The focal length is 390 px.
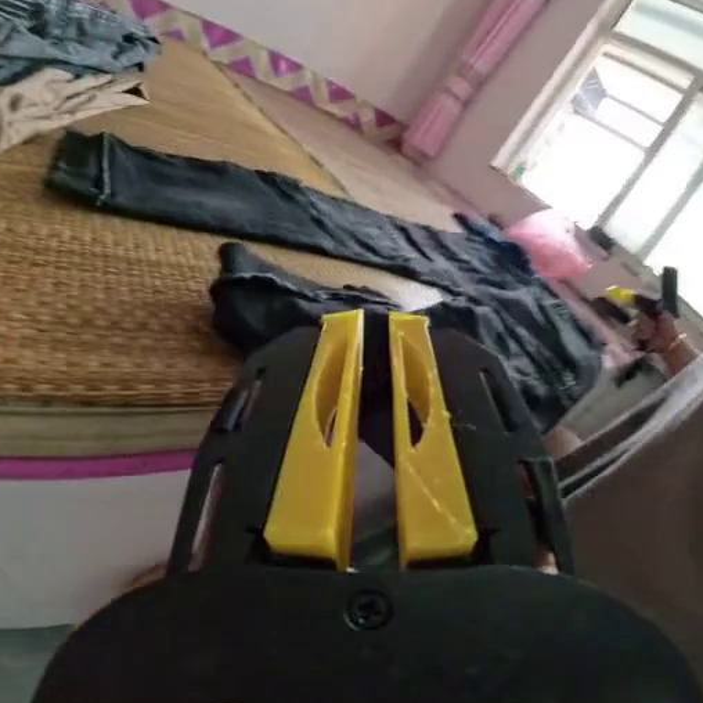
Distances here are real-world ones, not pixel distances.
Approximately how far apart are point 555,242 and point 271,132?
61.02 inches

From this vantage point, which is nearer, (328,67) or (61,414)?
(61,414)

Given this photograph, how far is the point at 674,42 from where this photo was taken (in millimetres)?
1737

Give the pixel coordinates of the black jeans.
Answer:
[364,244]

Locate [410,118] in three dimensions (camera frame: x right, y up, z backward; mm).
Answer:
(543, 2218, -3272)

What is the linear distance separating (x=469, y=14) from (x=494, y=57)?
54.6 centimetres

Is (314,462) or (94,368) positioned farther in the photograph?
(94,368)

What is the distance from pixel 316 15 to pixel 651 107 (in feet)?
8.815

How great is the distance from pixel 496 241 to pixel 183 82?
1.342 meters

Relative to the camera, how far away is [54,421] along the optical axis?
0.199 metres

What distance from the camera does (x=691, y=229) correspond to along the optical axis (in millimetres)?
1981

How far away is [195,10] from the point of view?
1841 millimetres

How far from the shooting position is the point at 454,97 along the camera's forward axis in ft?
9.253

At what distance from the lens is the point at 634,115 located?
215.7cm

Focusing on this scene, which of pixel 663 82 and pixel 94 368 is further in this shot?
pixel 663 82

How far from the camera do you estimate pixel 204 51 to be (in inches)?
81.25

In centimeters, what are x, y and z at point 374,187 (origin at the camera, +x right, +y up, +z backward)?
(7.6, 57.4, -129.0)

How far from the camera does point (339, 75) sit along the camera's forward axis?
270.1 centimetres
